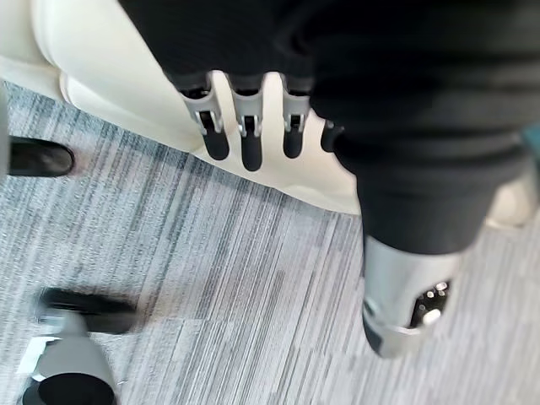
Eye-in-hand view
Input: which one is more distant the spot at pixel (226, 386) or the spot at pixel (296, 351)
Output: the spot at pixel (296, 351)
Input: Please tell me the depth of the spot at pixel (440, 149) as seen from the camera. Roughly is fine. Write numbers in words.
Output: six centimetres
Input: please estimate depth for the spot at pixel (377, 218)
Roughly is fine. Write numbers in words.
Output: six centimetres
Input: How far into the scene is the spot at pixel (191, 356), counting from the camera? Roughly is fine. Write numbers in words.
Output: sixty-four centimetres
